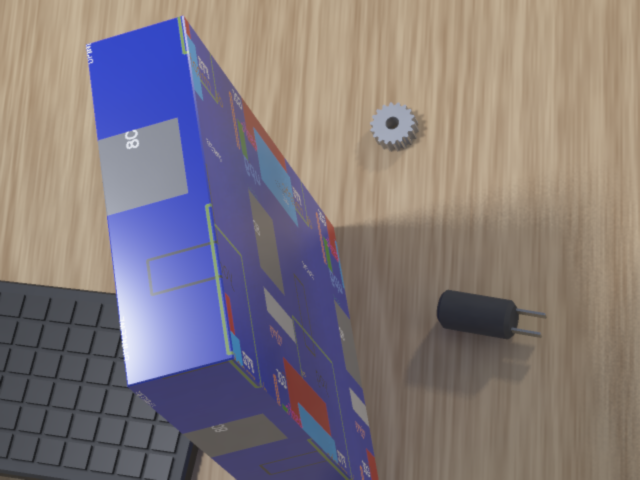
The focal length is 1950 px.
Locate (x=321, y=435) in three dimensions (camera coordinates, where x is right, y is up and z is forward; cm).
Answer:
(0.1, -10.8, 107.3)

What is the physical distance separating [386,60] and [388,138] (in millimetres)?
66

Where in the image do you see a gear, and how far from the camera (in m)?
(396, 134), 1.271 m

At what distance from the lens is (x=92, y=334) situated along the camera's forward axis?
1.272 m

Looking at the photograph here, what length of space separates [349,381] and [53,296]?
0.228 m

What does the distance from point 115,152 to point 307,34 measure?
14.33 inches

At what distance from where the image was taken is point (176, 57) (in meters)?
1.008

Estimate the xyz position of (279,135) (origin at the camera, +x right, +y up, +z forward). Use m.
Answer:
(-0.027, 0.070, 1.310)

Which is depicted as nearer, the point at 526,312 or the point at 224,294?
the point at 224,294

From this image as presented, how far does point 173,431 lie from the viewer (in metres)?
1.229

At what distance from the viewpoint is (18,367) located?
1279 mm

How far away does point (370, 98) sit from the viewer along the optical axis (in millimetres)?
1301

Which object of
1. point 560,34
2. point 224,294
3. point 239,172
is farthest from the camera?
point 560,34

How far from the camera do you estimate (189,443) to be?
1.226 meters

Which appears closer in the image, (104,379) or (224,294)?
(224,294)

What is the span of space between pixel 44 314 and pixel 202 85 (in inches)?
12.73

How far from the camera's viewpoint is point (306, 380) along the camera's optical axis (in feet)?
3.520

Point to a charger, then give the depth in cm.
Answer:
[482,315], 118.9 cm

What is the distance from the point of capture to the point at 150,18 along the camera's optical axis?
1.376m
